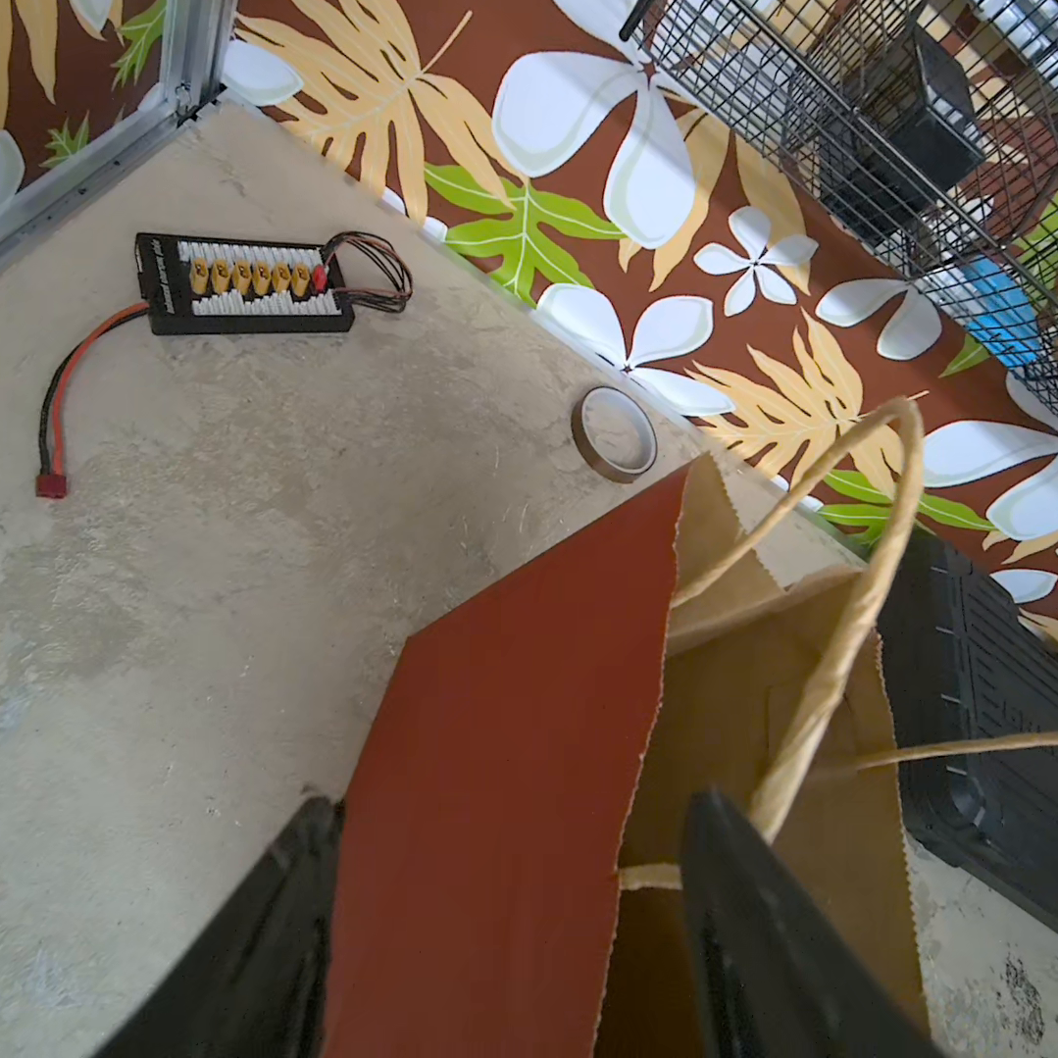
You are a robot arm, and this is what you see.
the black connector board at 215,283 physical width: 69 mm
